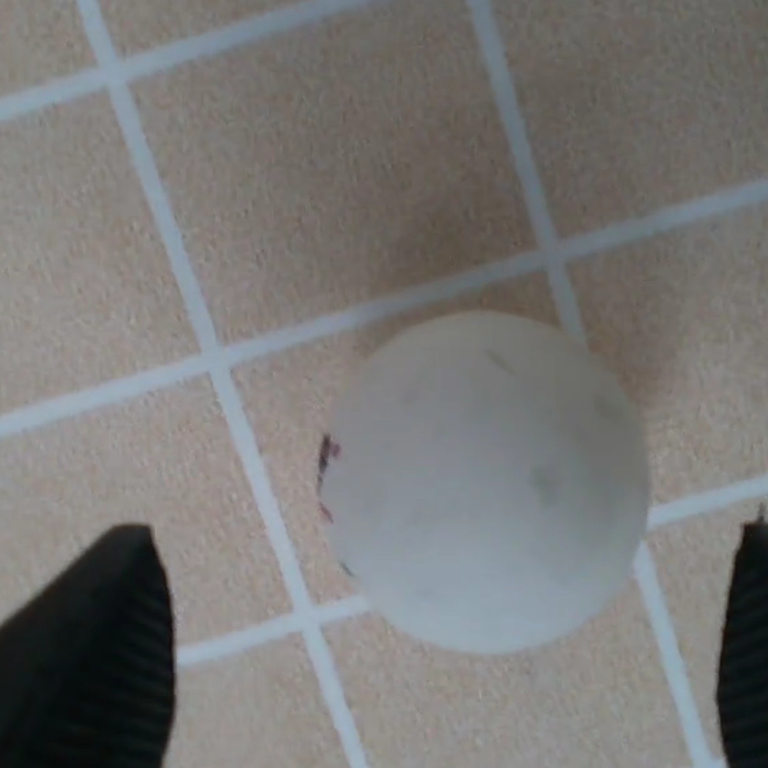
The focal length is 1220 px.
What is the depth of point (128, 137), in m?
0.159
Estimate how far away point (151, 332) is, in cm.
16.4
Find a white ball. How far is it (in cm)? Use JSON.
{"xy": [485, 477], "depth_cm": 13.0}
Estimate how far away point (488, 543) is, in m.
0.130
